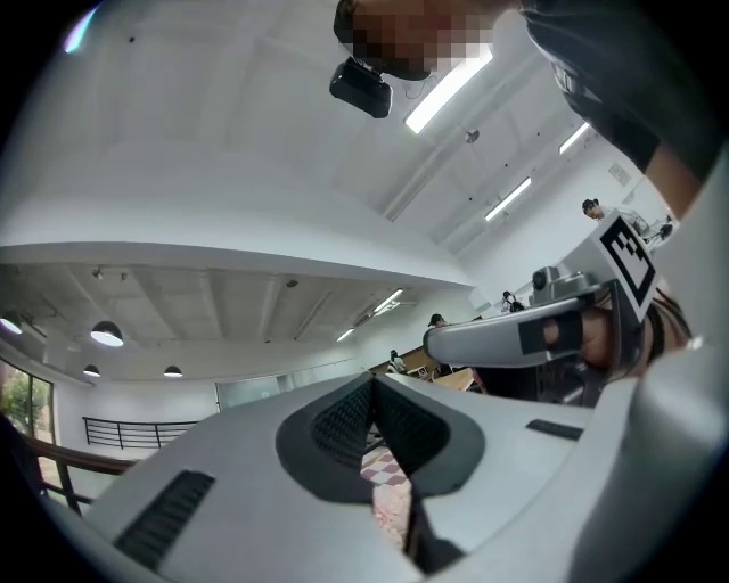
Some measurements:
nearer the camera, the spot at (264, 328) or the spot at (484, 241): The spot at (484, 241)
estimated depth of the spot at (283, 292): 13.0 ft
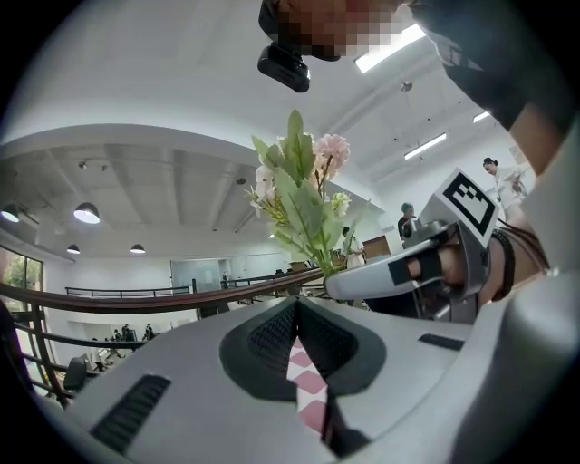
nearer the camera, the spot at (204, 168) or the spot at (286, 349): The spot at (286, 349)
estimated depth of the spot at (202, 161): 8.5 ft
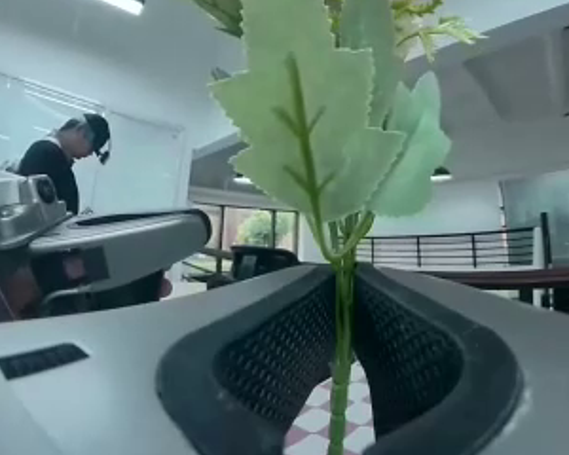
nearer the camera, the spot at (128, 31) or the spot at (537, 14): The spot at (537, 14)
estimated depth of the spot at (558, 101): 12.1 ft
